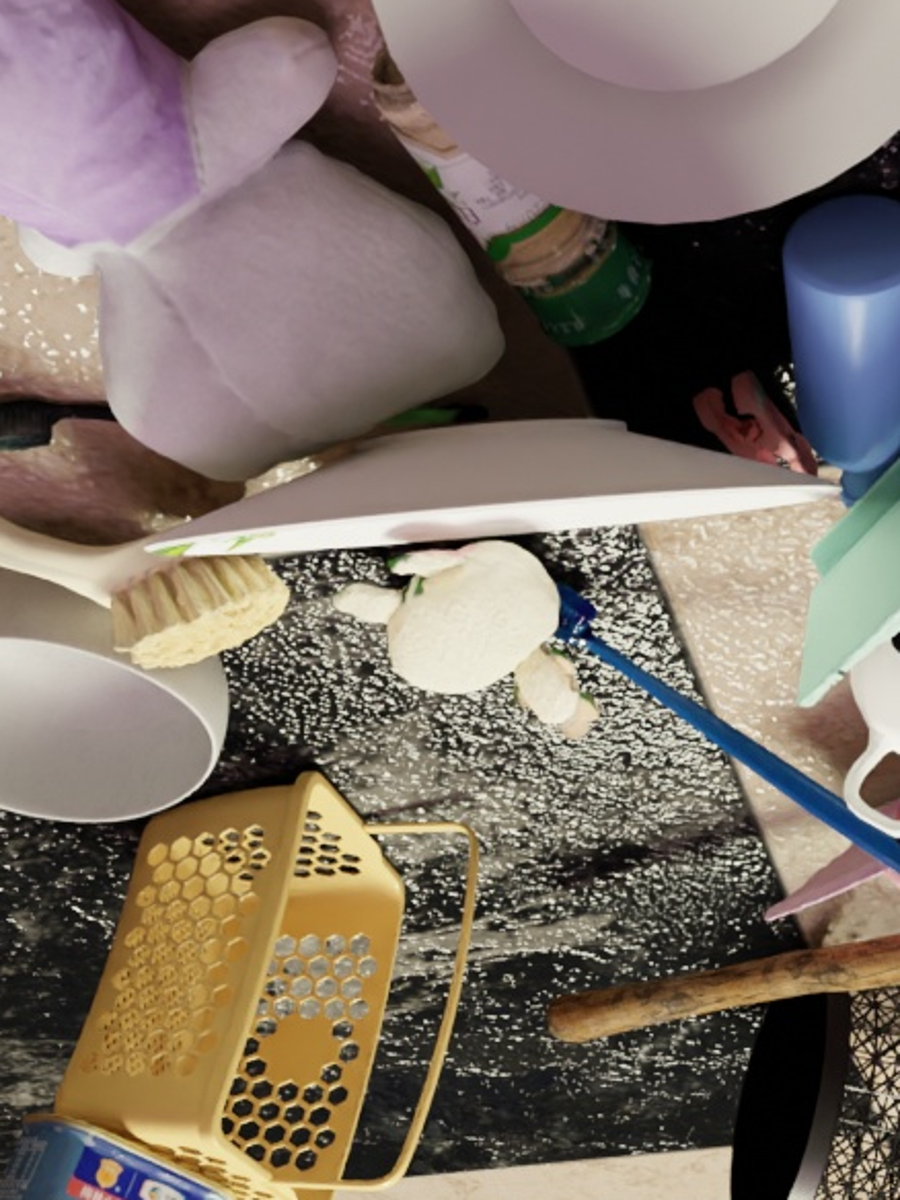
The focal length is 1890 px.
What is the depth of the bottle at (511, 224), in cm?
57.9
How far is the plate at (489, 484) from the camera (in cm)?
62.9
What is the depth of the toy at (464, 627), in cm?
75.7
